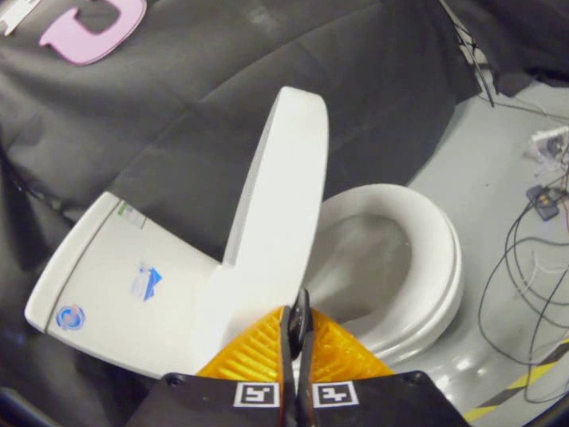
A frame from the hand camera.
Looking from the camera, how much further away is the black cloth wall located at [261, 57] than the seat located at [420, 264] (cm)? -> My estimate is 27.6 cm.
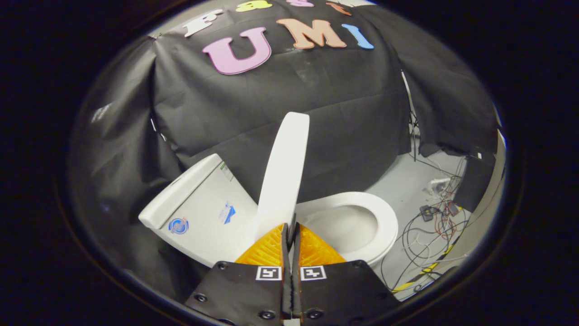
Looking from the camera, how much further away is the spot at [403, 205] than the booth wall located at [289, 104] (cm)? -> My estimate is 10.5 cm.
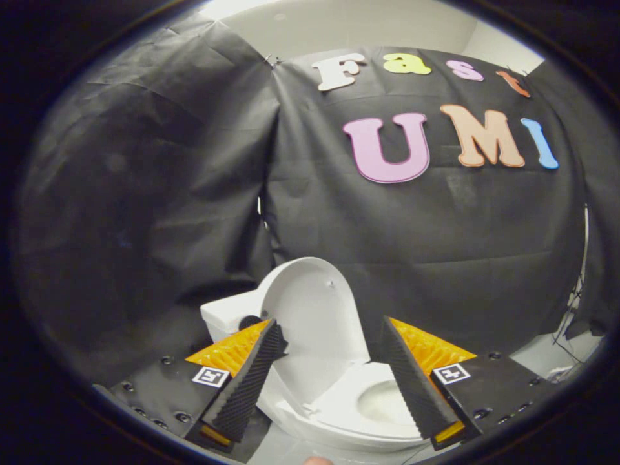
Looking from the camera, how much further away is the spot at [233, 229] than the black cloth wall located at [174, 194] (cm)? -> My estimate is 14.7 cm.
